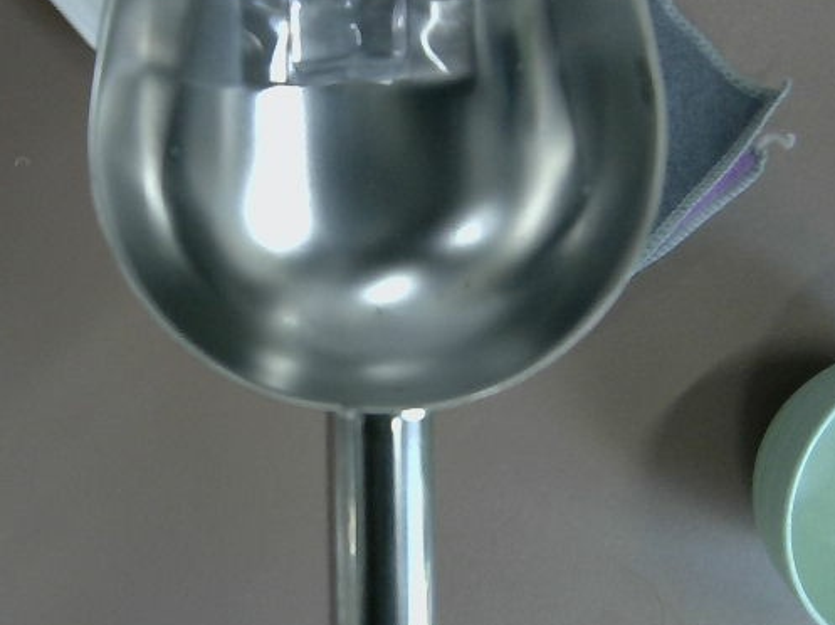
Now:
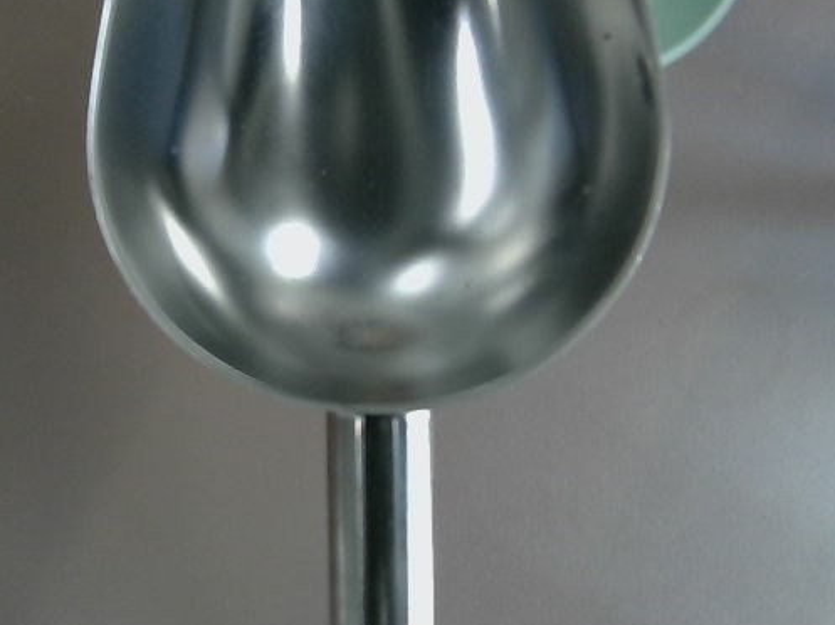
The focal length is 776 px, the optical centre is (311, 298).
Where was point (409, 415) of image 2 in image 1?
moved
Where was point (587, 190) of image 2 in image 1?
moved
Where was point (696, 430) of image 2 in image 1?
out of view
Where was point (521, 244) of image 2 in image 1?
moved
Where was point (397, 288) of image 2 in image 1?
moved
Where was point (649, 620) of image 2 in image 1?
out of view
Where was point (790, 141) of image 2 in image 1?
out of view
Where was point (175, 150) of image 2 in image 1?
moved
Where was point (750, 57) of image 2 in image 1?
out of view
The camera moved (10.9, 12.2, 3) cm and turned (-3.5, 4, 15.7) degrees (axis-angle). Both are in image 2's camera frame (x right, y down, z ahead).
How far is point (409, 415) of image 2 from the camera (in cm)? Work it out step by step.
In image 1: it moved, so can't triangulate
Estimated depth: about 11.5 cm
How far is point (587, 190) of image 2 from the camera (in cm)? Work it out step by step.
In image 1: it moved, so can't triangulate
Estimated depth: about 13.0 cm
